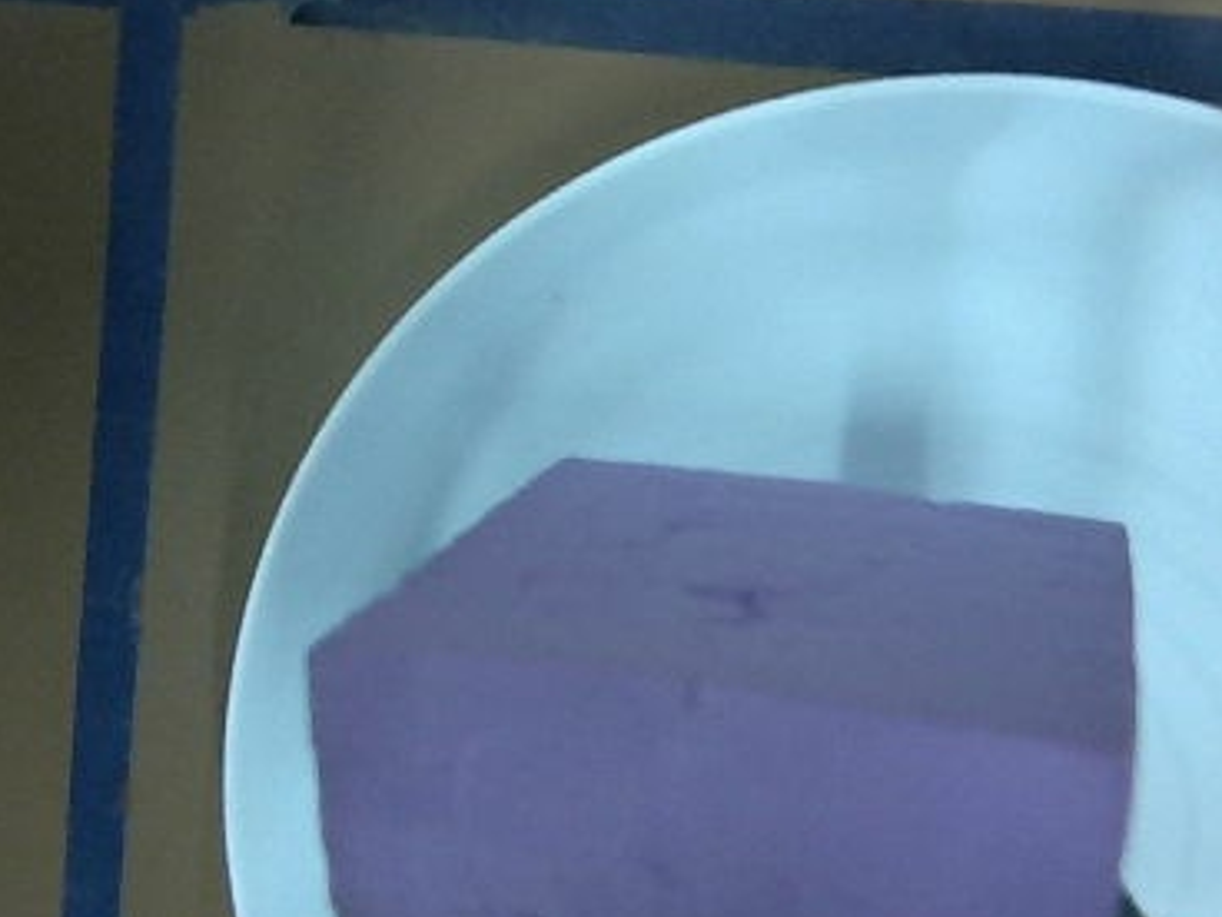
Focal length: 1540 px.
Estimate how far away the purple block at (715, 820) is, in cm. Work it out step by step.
Real size ≈ 6.5 cm
Opposite edges: (323, 820), (1127, 820)
Size in pixels = 1127 - 323 = 804 px
Distance = focal length · real size / size in pixels = 1540 · 6.5 / 804 = 12.5 cm
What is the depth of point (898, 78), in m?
0.195
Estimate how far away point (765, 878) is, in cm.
12.3
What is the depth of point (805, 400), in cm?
19.9
